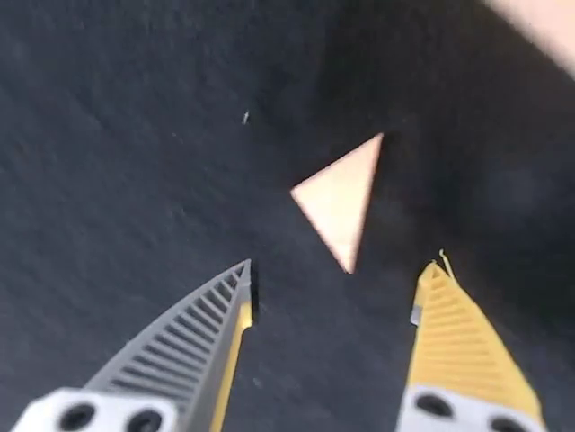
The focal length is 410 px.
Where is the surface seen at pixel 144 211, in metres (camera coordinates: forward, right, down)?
(0.162, -0.053, 0.000)

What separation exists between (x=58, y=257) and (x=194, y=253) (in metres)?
0.07

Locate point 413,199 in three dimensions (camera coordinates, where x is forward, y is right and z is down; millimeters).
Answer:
(136, 45, -4)

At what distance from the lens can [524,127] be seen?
0.12 metres

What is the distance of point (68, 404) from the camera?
0.231ft

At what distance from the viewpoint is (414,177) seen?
0.440ft

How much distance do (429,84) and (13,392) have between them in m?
0.25

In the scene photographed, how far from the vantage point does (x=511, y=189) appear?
12.9 cm

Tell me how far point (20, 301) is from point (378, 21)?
0.645 feet

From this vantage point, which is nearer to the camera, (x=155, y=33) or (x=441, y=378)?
(x=441, y=378)

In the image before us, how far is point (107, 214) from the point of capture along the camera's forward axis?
0.548ft

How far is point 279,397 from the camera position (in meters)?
0.17

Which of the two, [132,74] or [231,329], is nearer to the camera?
[231,329]

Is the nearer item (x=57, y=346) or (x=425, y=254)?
(x=425, y=254)

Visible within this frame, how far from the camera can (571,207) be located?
4.96 inches

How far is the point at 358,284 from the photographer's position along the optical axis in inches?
5.88

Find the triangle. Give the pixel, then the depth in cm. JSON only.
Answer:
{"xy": [337, 202], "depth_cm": 14.1}
